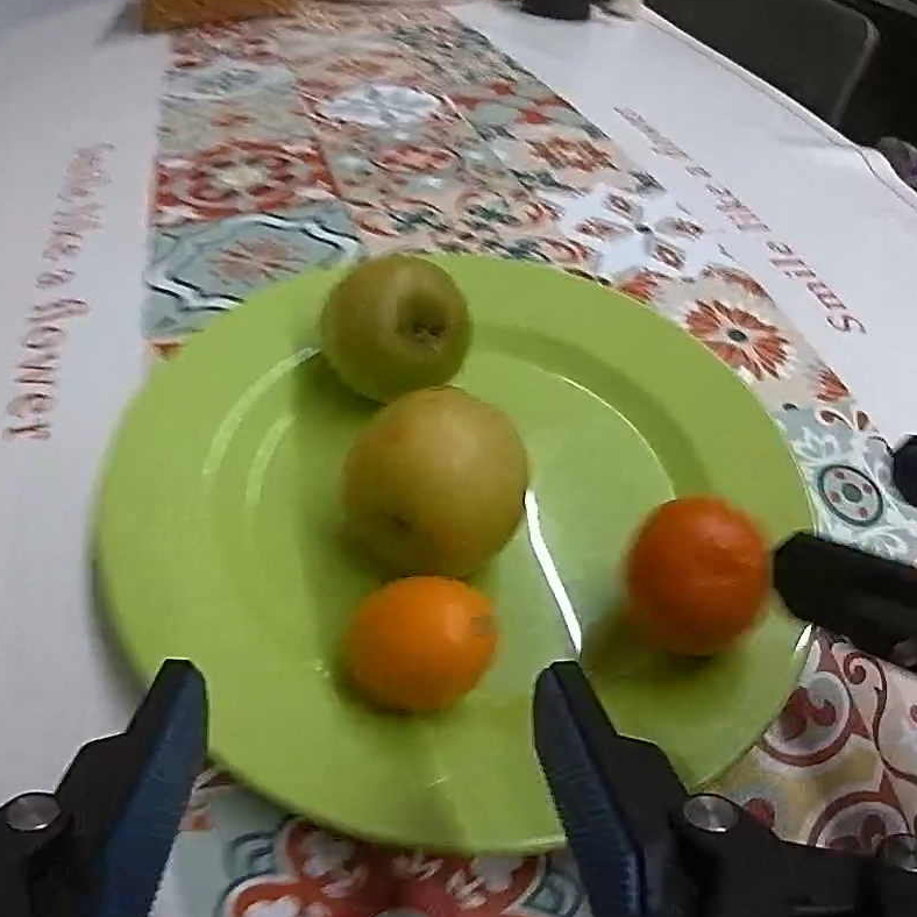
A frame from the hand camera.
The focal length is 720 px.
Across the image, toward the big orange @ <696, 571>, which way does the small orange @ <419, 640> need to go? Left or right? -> right
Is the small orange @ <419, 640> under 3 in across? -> yes
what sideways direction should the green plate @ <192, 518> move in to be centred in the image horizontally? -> right
